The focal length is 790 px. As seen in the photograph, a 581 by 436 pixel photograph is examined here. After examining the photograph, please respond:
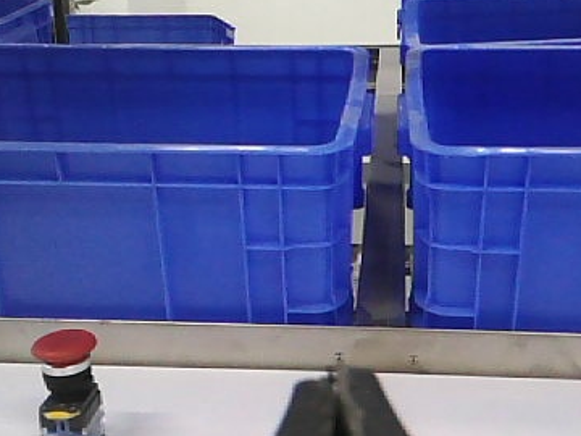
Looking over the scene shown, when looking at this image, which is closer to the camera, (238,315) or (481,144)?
(238,315)

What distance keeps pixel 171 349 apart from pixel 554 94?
46.7 cm

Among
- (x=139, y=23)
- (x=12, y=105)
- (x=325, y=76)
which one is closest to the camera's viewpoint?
(x=325, y=76)

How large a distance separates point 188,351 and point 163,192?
13.0 cm

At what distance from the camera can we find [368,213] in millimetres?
778

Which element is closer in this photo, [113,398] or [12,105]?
[113,398]

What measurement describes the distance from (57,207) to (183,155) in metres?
0.11

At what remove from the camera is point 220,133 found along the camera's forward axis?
34.44 inches

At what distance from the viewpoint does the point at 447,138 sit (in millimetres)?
841

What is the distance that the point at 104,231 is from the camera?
605 mm

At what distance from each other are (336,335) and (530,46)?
38.5cm

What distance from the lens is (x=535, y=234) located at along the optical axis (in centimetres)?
55.8

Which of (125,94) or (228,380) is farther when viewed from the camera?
(125,94)

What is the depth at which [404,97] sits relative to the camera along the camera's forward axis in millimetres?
684

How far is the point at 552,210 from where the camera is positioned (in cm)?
54.8

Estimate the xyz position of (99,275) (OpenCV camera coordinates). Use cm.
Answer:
(-14.8, 4.4, 62.4)

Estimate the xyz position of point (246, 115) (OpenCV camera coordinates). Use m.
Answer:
(-0.048, -0.111, 0.863)

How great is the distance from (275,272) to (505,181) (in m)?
0.18

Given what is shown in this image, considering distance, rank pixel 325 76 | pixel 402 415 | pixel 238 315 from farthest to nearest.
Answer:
1. pixel 325 76
2. pixel 238 315
3. pixel 402 415

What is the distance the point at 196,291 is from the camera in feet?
2.03

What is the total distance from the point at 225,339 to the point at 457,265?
0.19 meters

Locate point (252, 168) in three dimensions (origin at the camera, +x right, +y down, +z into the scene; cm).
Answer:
(-2.7, -3.5, 56.3)

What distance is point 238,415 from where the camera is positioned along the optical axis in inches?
21.72
